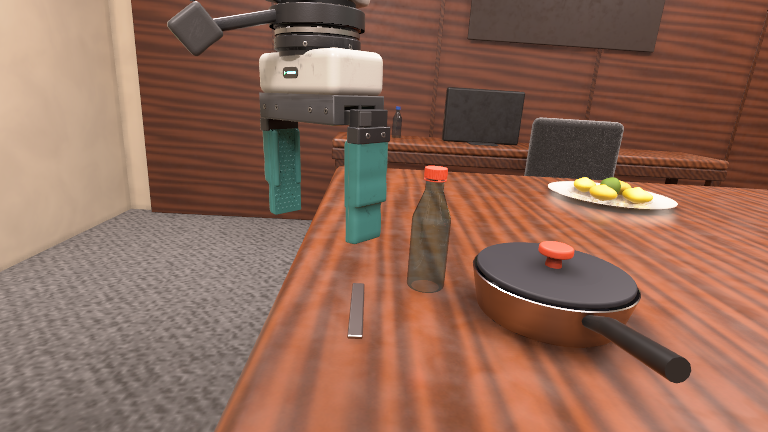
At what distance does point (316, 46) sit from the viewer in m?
0.28

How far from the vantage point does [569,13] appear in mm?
3013

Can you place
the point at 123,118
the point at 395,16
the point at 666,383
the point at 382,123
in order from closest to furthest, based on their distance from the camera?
the point at 382,123 < the point at 666,383 < the point at 395,16 < the point at 123,118

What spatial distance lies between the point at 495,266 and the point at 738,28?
3.85 m

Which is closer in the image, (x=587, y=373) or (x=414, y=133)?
(x=587, y=373)

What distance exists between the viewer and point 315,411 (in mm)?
371

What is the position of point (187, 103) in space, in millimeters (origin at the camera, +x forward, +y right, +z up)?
(3143, -1476, 845)

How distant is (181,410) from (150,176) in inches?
96.15

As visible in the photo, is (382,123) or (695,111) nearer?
(382,123)

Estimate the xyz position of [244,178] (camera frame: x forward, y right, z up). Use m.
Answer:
(3.315, -1.106, 0.297)

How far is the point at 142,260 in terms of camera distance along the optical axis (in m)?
2.48

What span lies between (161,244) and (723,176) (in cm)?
363.4

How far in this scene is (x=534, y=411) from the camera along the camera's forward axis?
1.273 feet

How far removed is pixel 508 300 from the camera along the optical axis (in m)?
0.50

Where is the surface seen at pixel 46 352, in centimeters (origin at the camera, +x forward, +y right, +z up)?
(161.0, -129.9, -52.5)

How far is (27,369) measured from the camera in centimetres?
151.2

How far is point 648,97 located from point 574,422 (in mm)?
3578

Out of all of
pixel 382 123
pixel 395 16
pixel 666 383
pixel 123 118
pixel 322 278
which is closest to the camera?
pixel 382 123

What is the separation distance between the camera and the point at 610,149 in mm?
2370

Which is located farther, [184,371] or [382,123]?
[184,371]

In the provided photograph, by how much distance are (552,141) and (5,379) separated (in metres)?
2.63

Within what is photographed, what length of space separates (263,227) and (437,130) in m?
1.53

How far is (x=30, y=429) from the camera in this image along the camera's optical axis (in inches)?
49.58
